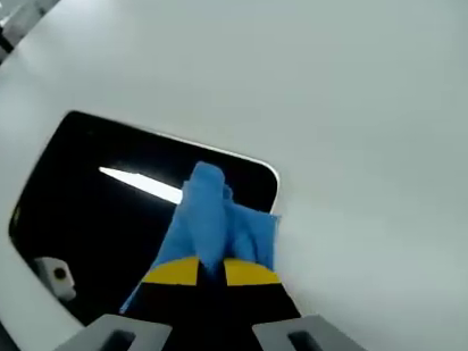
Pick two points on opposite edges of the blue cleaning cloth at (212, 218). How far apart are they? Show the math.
True size ≈ 5.3 cm
Edges: (173, 215), (275, 223)
Apparent size = √((275 − 173)² + (223 − 215)²) = 102 px
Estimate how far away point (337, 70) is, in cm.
17.2
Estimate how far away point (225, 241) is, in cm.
10.6
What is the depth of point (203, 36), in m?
0.238
